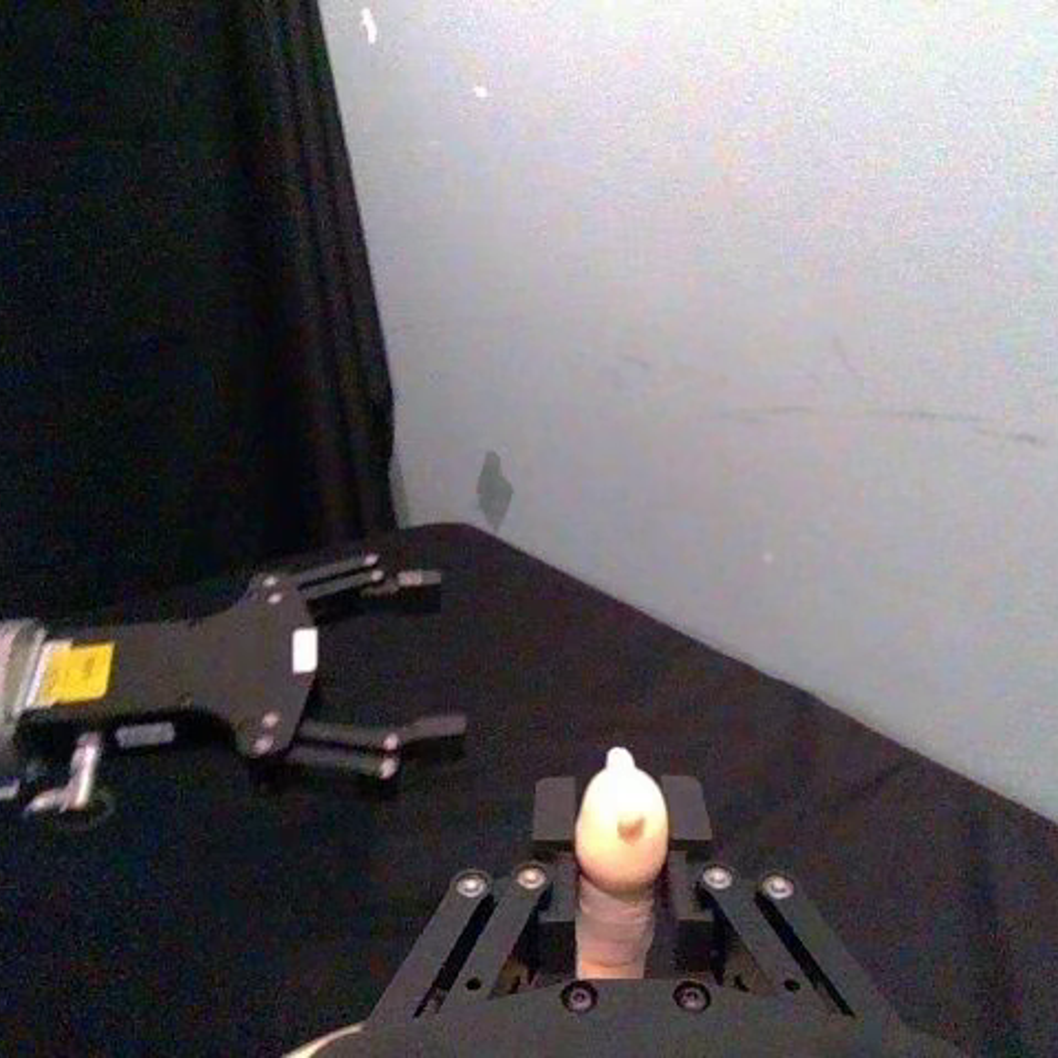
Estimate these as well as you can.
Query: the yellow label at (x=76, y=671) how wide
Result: Approximately 2.3 cm
